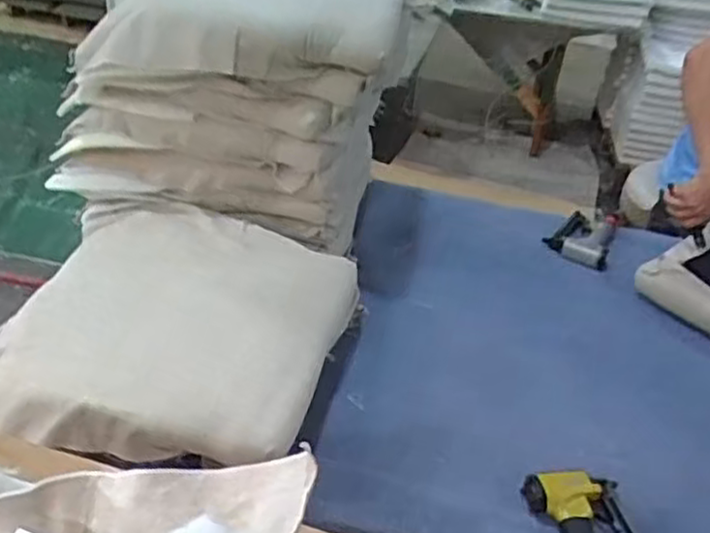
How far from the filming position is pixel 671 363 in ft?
4.377

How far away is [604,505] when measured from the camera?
3.496ft

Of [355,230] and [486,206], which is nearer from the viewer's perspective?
[355,230]

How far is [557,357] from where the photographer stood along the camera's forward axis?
1.355m

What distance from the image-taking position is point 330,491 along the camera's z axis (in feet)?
3.411

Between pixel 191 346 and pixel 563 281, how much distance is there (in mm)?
825

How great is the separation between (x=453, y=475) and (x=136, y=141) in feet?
2.833

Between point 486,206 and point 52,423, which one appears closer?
point 52,423

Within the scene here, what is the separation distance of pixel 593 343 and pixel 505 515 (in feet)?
1.479

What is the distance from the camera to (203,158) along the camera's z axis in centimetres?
140.4

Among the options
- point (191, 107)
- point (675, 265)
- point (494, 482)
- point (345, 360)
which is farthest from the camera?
point (675, 265)

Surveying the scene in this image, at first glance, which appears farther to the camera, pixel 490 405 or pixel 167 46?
pixel 167 46

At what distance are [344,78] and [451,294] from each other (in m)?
0.482

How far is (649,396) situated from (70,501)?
1.032 metres

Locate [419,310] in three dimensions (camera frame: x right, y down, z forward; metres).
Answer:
(0.129, 0.088, 1.446)

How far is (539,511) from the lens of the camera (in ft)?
3.459

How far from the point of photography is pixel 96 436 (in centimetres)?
100.8

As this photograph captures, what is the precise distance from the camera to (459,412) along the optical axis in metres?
1.239

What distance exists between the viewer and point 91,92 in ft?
4.584

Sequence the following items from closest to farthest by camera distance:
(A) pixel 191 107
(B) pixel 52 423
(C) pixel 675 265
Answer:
(B) pixel 52 423 → (A) pixel 191 107 → (C) pixel 675 265

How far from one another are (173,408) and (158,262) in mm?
306

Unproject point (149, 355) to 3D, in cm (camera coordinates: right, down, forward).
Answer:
(-31.0, 13.3, 107.8)

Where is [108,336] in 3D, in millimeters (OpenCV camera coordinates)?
(-370, 105, 1073)
